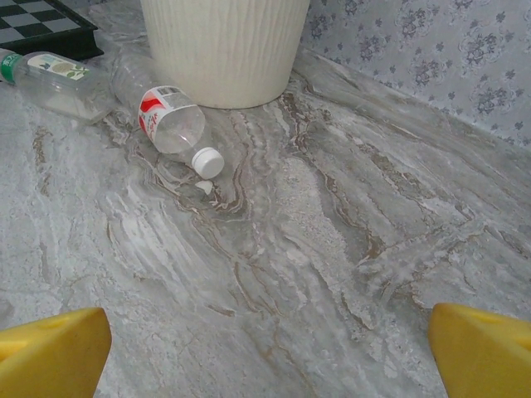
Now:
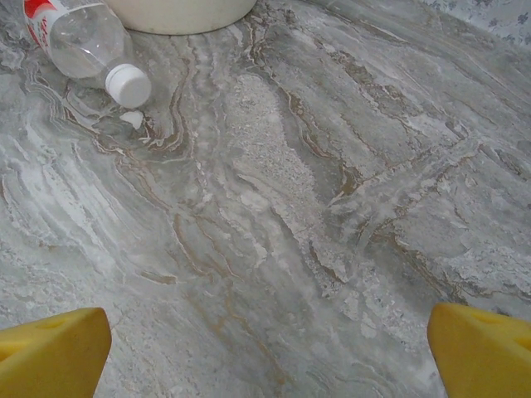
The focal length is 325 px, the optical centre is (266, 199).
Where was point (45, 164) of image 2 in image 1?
[139, 216]
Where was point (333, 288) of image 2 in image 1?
[360, 333]
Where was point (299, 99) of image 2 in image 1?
[334, 180]
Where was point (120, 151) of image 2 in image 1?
[195, 210]
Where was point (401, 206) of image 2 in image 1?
[418, 271]
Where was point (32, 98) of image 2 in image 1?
[132, 166]
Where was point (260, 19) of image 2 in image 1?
[303, 116]
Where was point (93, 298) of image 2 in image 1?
[171, 321]
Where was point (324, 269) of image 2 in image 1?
[353, 317]
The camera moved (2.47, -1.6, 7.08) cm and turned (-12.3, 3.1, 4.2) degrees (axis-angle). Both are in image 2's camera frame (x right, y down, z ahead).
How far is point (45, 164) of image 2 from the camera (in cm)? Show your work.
Match in image 1: (139, 216)
Lens distortion: small
Without the rotation = (139, 216) rotated by (12.3, -3.1, -4.2) degrees = (116, 156)
Shift in x = 116 - 45 = 71 px
Pixels from centre = 116 - 266 = -150 px
Depth = (focal length · move right - pixels from centre · move ahead) / shift = (325 · 2.47 - (-150) · 7.08) / 71 = (802.75 - (-1062)) / 71 = 1864.75 / 71 = 26.3 cm
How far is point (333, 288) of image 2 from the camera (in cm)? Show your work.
Match in image 1: (360, 333)
Lens distortion: small
Without the rotation = (360, 333) rotated by (12.3, -3.1, -4.2) degrees = (343, 250)
Shift in y = 250 - 288 = -38 px
Pixels from centre = 250 - 199 = 51 px
Depth = (focal length · move down - pixels from centre · move ahead) / shift = (325 · (-1.6) - 51 · 7.08) / (-38) = (-520 - 361.08) / (-38) = -881.08 / (-38) = 23.2 cm
